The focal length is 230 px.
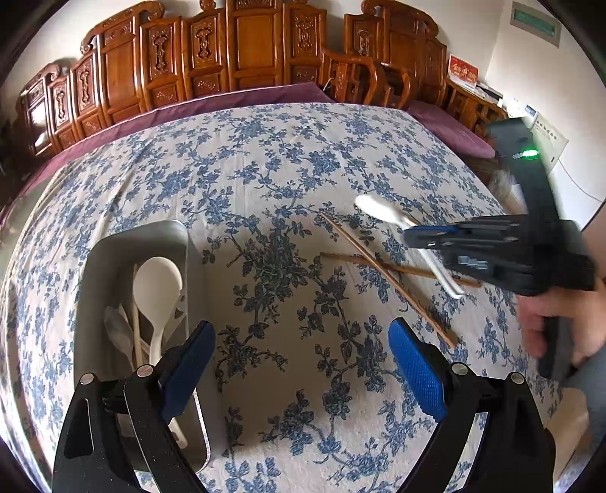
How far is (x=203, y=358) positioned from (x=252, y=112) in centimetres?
52.4

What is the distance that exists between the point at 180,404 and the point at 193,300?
0.348ft

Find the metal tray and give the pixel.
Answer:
[97, 266]

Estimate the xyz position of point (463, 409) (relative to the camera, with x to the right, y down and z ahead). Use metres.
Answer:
(0.050, 0.048, 0.048)

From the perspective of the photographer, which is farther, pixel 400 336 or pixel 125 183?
pixel 125 183

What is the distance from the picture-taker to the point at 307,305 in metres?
0.213

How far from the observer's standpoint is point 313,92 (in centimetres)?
84.0

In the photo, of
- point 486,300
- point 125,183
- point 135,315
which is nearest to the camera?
point 135,315

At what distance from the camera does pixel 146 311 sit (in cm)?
17.7

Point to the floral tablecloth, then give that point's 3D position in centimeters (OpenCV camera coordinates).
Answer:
[288,171], at (-2.1, -12.6, 32.1)

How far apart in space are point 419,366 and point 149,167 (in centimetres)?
45.1

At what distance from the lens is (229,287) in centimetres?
21.7

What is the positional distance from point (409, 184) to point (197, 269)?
1.065 feet

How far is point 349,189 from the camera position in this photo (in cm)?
30.8

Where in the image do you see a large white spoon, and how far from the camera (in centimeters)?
[157, 281], 18.8 centimeters

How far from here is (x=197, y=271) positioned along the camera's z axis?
0.194 m

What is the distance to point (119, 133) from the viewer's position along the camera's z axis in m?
0.665

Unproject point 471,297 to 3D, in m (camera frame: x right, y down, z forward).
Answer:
(0.205, 0.048, 0.225)

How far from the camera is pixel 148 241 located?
0.646ft

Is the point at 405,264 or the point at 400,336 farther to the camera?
the point at 405,264
